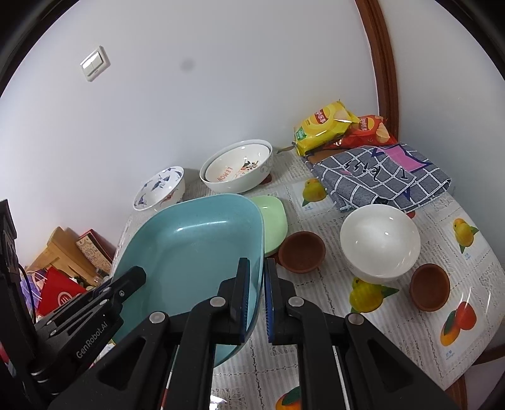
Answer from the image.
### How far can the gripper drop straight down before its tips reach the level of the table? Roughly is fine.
17cm.

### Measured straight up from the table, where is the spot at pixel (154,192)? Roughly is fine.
5cm.

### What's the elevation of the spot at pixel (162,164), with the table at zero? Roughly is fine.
10cm.

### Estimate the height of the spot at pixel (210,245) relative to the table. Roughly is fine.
16cm.

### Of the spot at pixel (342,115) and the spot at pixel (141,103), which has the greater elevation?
The spot at pixel (141,103).

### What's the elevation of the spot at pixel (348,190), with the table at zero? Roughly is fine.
5cm.

